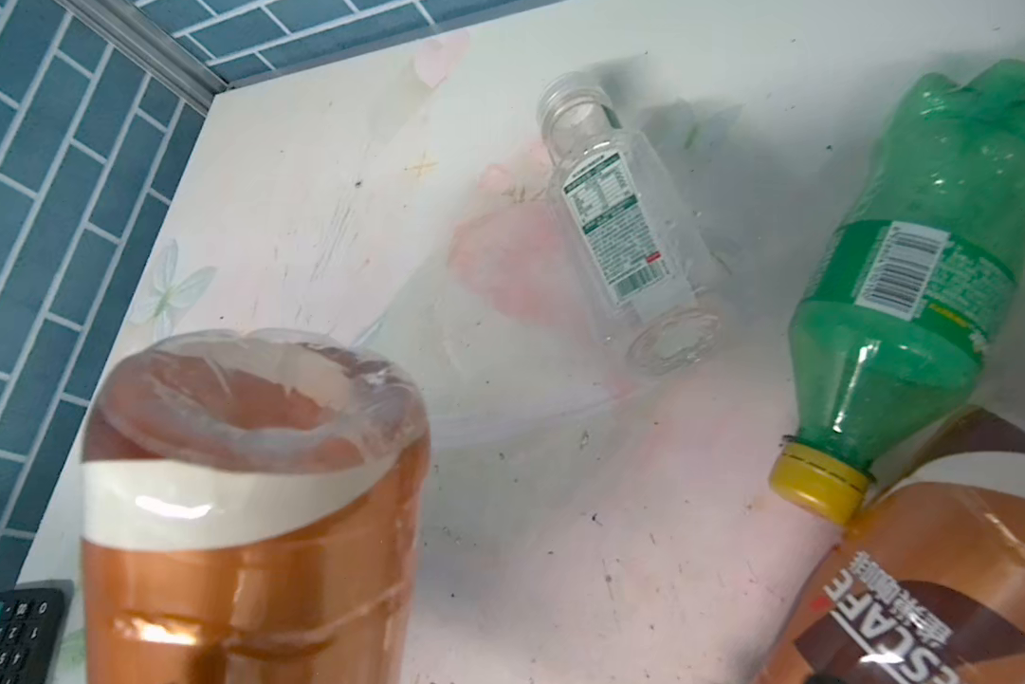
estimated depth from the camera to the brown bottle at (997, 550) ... 17.7 cm
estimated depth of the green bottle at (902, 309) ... 21.3 cm
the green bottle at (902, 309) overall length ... 16.2 cm
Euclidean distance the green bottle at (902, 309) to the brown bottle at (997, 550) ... 7.3 cm
